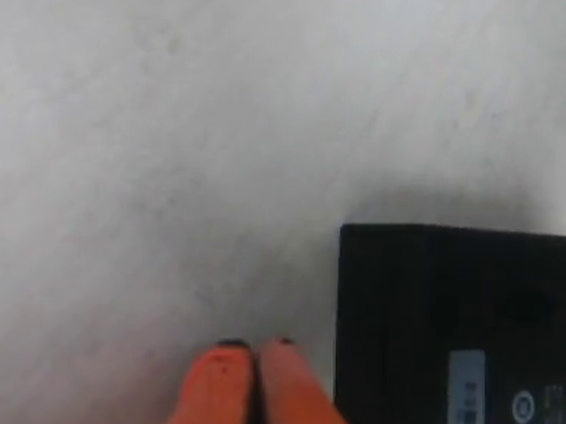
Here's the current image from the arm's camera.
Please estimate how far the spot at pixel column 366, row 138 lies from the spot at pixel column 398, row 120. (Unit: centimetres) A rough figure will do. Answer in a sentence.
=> The vector from the spot at pixel column 366, row 138 to the spot at pixel column 398, row 120 has a length of 1 centimetre.
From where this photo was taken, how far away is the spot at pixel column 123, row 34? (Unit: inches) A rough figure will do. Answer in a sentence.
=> The spot at pixel column 123, row 34 lies at roughly 4 inches from the camera.
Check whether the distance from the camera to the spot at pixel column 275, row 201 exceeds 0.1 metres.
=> yes
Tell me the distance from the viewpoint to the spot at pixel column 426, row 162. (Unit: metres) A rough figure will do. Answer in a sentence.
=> In this image, the depth of the spot at pixel column 426, row 162 is roughly 0.14 metres.
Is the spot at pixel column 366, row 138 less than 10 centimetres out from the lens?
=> no
